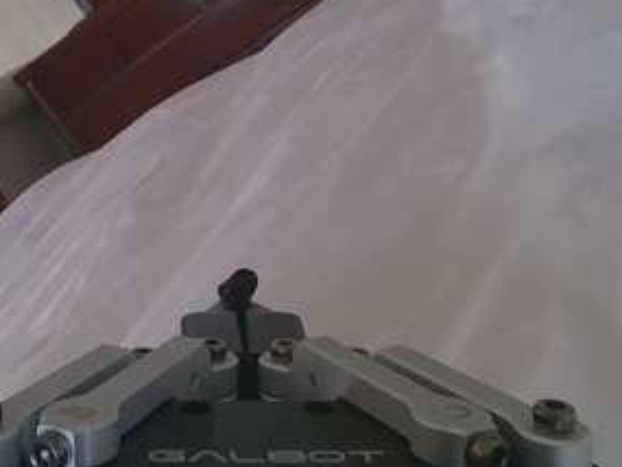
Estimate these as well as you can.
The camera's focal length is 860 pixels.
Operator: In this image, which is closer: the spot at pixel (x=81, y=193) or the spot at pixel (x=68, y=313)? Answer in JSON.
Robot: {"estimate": "spot at pixel (x=68, y=313)"}
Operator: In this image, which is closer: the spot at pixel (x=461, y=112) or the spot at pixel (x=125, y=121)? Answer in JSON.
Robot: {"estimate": "spot at pixel (x=461, y=112)"}
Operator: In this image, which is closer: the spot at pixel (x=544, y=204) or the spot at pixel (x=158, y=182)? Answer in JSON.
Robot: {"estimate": "spot at pixel (x=544, y=204)"}
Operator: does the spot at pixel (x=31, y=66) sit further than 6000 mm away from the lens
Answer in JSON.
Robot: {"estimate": false}
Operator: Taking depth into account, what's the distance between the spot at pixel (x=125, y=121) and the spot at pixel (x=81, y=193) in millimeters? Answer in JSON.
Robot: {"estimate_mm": 1991}
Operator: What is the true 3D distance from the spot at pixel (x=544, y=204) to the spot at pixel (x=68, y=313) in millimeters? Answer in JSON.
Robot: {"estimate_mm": 412}
